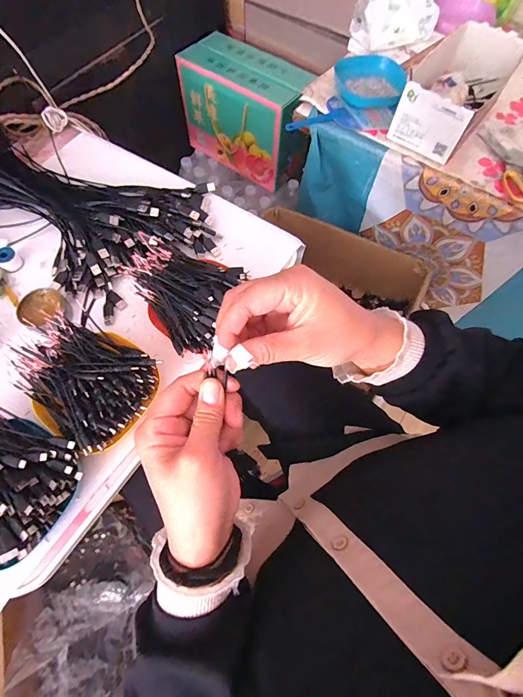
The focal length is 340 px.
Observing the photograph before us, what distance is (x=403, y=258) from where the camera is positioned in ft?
2.537

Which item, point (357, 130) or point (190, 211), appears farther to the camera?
point (357, 130)

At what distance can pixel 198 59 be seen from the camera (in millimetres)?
844

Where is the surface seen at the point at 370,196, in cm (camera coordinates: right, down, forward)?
(22.9, -31.7, 71.6)

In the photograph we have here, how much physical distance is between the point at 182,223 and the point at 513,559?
540 millimetres

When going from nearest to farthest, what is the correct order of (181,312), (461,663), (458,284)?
1. (461,663)
2. (181,312)
3. (458,284)

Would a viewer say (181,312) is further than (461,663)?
Yes

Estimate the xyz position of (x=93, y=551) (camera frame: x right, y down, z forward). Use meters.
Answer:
(-0.354, 0.426, 0.719)

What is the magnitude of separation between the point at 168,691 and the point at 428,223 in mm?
768

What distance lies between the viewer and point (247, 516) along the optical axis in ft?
1.397

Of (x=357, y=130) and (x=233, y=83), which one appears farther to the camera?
(x=233, y=83)

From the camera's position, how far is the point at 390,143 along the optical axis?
63.7 centimetres

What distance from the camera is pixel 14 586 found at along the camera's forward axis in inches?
14.17

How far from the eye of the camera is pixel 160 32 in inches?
31.69

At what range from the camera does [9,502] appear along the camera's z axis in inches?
13.36

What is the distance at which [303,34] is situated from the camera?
79.3cm

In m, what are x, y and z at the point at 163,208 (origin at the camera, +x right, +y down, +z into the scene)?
(-0.154, -0.220, 0.536)

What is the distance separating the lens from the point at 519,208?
0.573m

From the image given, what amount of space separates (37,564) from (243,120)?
3.152 ft

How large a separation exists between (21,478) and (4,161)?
54.0 centimetres

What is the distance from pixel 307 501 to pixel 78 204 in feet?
1.745

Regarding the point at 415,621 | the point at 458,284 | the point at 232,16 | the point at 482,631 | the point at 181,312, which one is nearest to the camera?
the point at 415,621

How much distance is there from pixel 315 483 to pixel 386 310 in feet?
0.653
